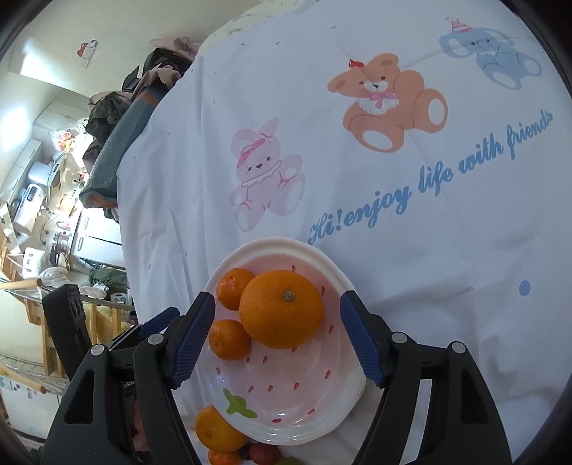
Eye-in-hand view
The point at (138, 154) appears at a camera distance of 0.427 metres.
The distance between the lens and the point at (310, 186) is 0.203 metres.
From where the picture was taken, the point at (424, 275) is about 0.121 metres away.
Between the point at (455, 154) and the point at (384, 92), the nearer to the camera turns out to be the point at (455, 154).
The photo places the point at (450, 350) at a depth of 0.063 metres.
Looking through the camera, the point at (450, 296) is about 0.105 metres away.
